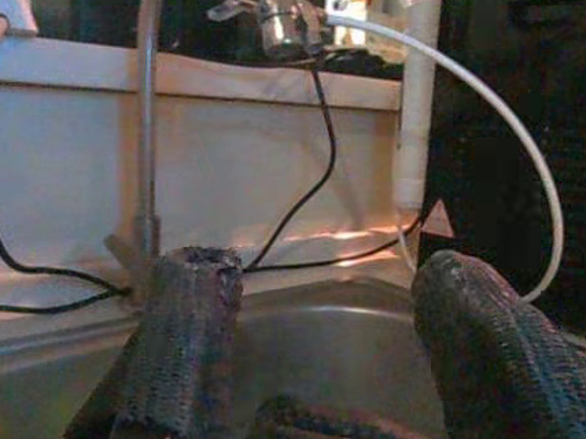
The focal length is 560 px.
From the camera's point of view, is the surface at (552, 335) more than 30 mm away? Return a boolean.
true
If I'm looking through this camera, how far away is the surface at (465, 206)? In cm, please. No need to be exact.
60 cm
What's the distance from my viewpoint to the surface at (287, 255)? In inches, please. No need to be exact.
27 in
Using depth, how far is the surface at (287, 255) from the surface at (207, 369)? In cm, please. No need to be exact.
61 cm
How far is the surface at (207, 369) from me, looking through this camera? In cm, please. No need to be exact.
7 cm
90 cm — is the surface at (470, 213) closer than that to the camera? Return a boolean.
true
